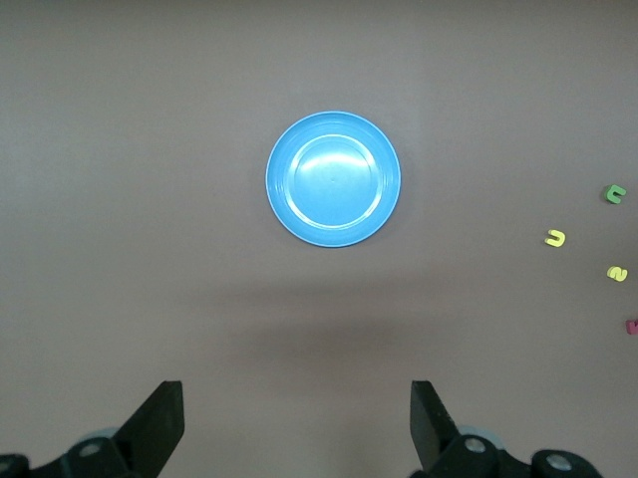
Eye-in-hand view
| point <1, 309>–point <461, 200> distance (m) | 0.760 |
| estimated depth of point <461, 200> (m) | 0.587 |
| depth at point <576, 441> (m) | 0.629 |
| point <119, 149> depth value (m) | 0.592 |
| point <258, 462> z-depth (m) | 0.652 |
